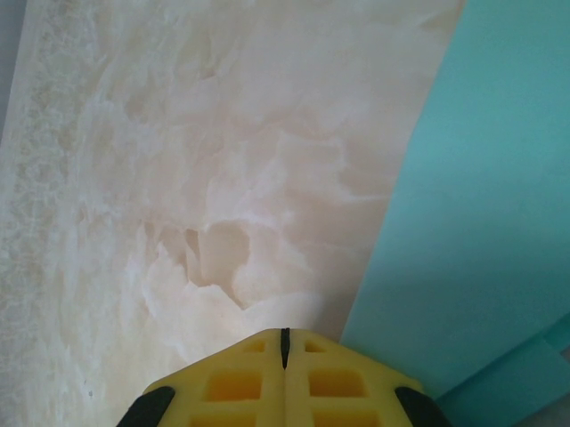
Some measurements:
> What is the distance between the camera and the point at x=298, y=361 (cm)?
7.3
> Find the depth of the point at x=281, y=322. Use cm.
10.5
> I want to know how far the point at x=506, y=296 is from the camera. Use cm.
6.4
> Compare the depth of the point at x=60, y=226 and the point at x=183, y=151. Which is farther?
point at x=60, y=226
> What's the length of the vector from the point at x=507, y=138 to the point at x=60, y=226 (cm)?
28.5
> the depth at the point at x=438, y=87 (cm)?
8.1
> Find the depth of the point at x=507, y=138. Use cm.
6.7
